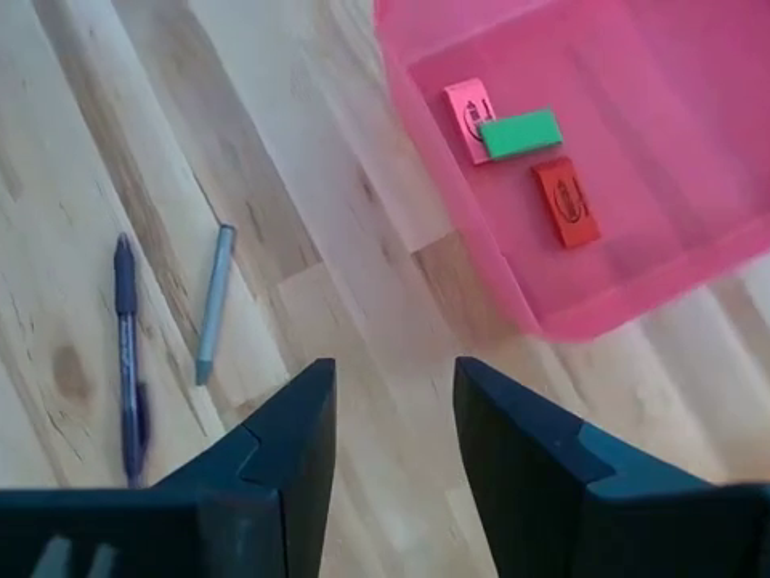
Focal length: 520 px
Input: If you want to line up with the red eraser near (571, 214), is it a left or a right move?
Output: Right
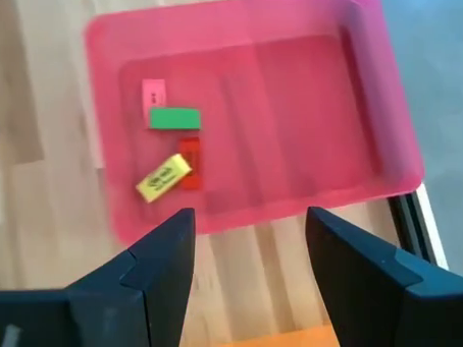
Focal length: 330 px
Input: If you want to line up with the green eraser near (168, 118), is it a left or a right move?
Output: Left
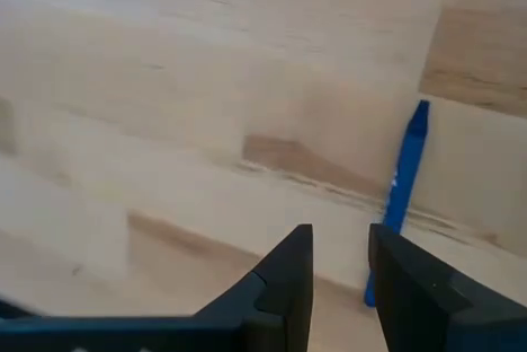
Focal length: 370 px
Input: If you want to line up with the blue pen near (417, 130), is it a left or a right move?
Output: Right
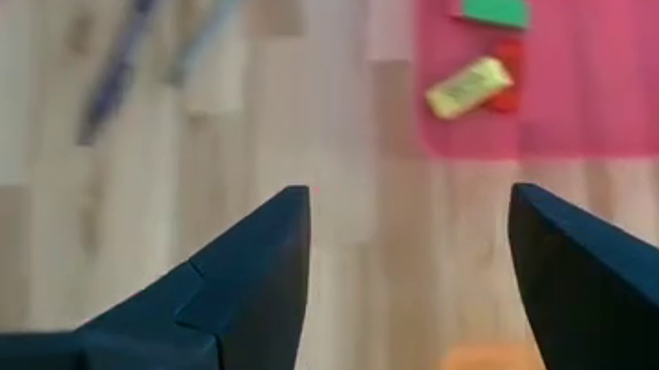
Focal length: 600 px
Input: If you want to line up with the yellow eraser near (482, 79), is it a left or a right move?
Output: Right
